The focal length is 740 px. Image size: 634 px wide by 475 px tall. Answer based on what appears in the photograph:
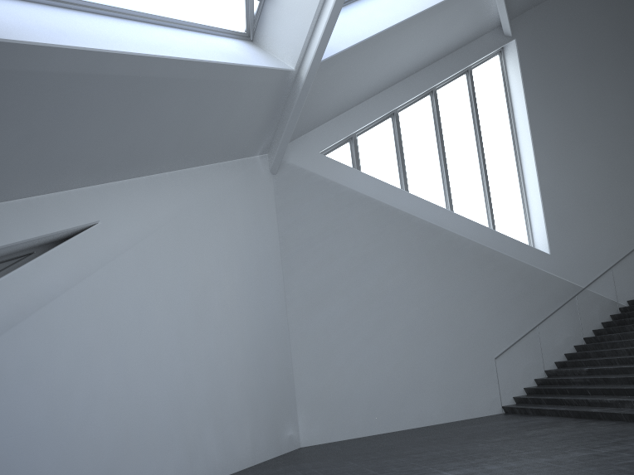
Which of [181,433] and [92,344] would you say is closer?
[92,344]

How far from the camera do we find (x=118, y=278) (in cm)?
953

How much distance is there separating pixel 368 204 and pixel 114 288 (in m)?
8.00

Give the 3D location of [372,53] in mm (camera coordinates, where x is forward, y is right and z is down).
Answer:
(15546, 1160, -3867)

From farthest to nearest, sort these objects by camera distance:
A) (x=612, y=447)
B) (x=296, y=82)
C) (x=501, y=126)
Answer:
1. (x=501, y=126)
2. (x=296, y=82)
3. (x=612, y=447)

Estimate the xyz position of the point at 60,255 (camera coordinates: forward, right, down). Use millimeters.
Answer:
(8670, -3010, 215)

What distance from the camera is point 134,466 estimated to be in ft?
30.1

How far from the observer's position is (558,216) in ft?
62.6

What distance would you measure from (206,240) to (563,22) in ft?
45.2

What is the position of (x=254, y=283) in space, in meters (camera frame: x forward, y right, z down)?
(13.57, -1.15, 0.86)

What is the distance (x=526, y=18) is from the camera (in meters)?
20.1

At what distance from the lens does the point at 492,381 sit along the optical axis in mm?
16932

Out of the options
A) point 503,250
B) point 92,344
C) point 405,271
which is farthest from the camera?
point 503,250

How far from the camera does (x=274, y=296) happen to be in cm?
1437

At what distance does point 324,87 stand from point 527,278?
717cm

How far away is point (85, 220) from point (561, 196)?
13689mm

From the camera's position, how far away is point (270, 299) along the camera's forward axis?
14.2 metres

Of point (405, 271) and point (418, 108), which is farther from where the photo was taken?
point (418, 108)

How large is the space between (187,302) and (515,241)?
989 cm

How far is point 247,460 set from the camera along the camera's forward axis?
478 inches

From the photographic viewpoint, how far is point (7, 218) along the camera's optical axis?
8182 mm

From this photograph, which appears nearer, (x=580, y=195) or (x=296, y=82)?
(x=296, y=82)

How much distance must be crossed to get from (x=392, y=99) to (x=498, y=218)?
4306 millimetres
